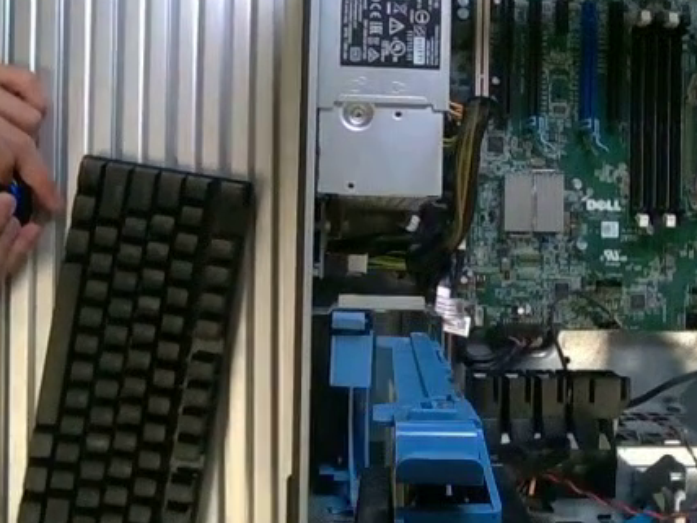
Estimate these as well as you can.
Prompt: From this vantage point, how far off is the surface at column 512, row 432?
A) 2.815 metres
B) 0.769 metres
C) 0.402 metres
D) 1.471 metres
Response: C) 0.402 metres

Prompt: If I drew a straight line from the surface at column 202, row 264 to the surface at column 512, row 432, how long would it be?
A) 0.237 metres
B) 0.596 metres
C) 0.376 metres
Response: A) 0.237 metres

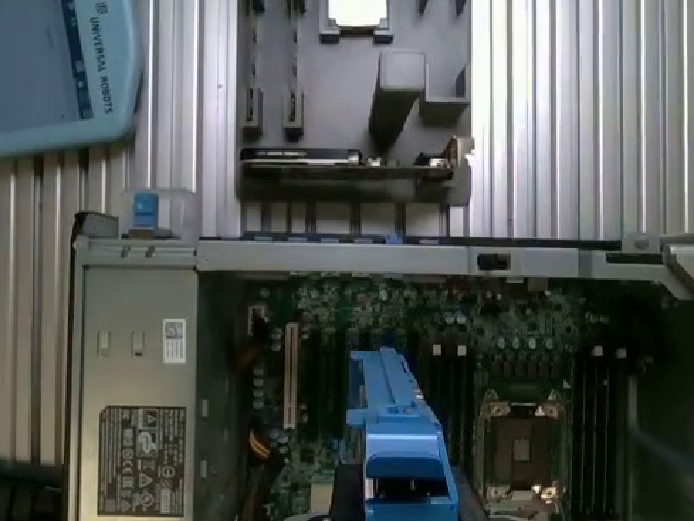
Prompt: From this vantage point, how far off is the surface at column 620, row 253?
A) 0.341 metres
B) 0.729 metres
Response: A) 0.341 metres

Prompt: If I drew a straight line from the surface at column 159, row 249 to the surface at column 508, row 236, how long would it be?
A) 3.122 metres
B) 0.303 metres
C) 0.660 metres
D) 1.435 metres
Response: B) 0.303 metres

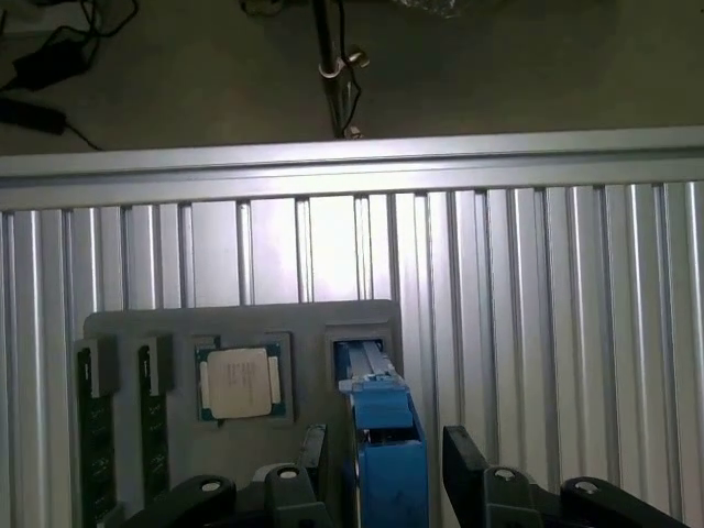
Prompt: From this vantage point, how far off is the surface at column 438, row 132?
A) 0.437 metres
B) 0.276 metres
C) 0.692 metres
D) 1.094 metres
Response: D) 1.094 metres

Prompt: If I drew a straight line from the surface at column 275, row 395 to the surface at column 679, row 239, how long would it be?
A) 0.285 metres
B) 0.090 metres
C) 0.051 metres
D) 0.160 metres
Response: A) 0.285 metres

